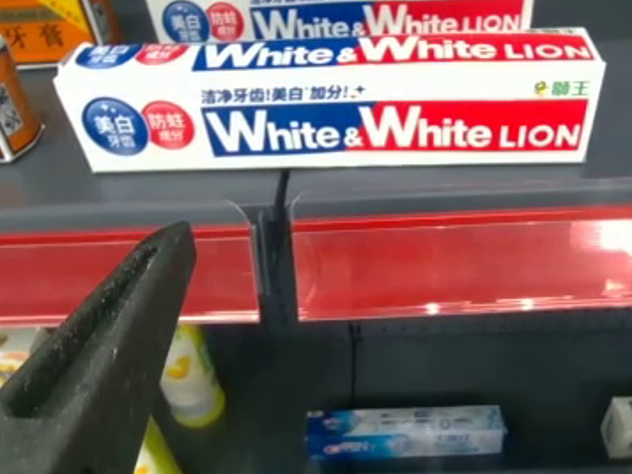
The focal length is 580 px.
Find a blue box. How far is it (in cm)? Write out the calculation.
Position in the image: (351, 435)
Opposite edges: (306, 436), (504, 429)
Span in the image = √((504 - 306)² + (436 - 429)²) = 198 px
Physical span ≈ 20.1 cm
Depth = focal length × physical span / span in the image = 580 × 20.1 / 198 = 58.9 cm
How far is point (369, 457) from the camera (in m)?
0.593
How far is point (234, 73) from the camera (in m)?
0.217
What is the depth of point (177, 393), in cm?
60.0
